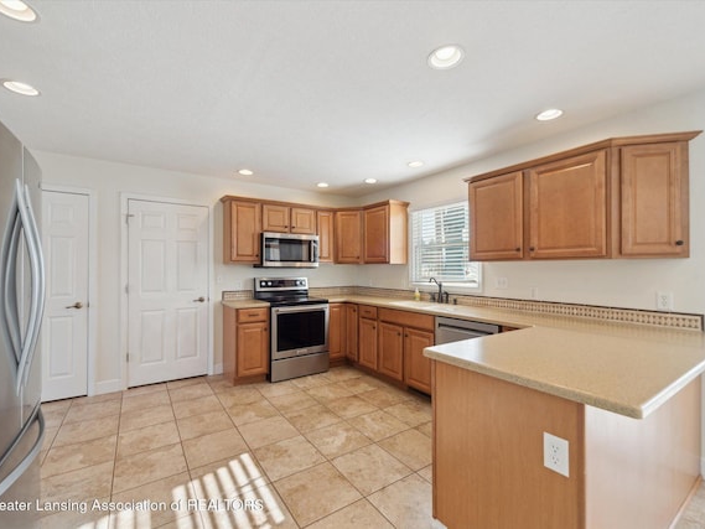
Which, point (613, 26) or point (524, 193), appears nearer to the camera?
point (613, 26)

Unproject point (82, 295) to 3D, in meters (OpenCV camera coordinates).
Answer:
(-2.85, 0.33, 3.29)

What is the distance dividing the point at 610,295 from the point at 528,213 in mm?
856

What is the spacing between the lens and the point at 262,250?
3.99 m

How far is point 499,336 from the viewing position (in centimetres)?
195

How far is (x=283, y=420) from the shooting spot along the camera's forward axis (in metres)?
2.81

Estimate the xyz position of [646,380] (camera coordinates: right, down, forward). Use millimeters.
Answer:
(1059, 422, 1216)

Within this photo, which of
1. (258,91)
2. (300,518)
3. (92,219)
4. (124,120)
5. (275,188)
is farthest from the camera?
(275,188)

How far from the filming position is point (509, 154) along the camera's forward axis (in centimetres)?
322

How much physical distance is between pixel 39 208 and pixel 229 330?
2489 millimetres

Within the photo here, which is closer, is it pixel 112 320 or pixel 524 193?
pixel 524 193

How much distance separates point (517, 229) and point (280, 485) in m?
2.55

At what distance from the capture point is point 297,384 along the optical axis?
146 inches

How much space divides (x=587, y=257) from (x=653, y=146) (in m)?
0.78

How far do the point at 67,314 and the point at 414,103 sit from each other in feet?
12.7

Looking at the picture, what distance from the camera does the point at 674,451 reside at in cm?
180

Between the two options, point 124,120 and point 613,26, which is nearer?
point 613,26

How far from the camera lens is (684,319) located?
7.30 feet

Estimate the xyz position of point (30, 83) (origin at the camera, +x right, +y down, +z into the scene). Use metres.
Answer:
(-2.03, -1.14, 1.95)

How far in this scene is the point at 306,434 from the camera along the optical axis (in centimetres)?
259

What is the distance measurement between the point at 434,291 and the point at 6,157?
3.75 m

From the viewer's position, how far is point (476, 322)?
2.76 m

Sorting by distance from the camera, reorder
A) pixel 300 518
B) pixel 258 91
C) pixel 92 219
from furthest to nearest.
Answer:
pixel 92 219, pixel 258 91, pixel 300 518
